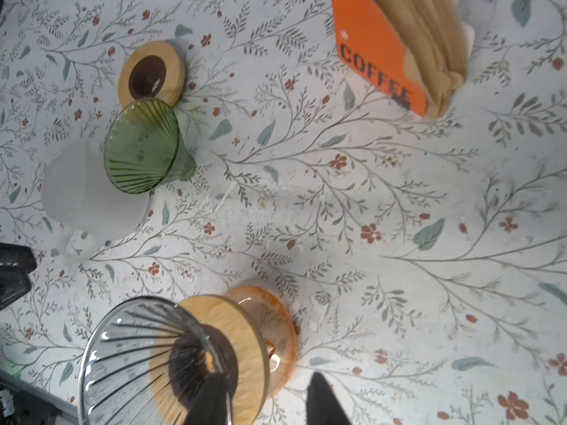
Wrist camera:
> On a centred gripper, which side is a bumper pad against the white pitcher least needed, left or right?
right
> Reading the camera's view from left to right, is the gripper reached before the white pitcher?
no
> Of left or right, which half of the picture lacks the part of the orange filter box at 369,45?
left
